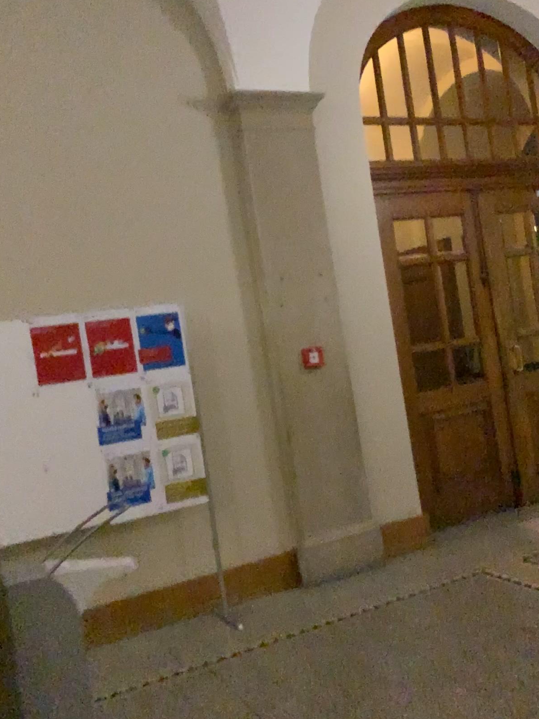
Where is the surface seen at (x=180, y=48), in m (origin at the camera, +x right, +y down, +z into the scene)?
(-0.59, -2.08, 4.83)

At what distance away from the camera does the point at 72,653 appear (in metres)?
0.90

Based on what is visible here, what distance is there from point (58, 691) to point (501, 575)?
3917 mm

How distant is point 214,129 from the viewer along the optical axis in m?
4.87

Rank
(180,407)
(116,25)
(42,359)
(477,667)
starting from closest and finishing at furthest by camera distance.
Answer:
(477,667), (42,359), (180,407), (116,25)

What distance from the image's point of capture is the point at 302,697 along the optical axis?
3.18 meters

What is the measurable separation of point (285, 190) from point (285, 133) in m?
0.41

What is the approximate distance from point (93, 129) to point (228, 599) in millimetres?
3068

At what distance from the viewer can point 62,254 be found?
173 inches

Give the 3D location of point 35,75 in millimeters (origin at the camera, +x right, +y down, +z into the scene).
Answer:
(-1415, -1714, 4376)

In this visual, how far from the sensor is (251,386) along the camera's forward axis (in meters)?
4.84

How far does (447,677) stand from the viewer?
3163mm

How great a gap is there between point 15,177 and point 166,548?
2.42 metres

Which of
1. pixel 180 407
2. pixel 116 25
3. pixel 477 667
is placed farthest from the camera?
pixel 116 25

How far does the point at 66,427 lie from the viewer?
4.07 metres

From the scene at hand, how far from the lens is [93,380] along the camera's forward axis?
13.6ft

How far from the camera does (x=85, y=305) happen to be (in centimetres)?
443

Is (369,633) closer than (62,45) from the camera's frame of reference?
Yes

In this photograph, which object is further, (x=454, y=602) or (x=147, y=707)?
(x=454, y=602)

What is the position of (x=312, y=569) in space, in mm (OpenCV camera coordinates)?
(284, 1386, 4794)

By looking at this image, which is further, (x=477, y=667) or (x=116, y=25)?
(x=116, y=25)

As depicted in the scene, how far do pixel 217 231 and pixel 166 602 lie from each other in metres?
2.40

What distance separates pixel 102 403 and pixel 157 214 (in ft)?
4.28
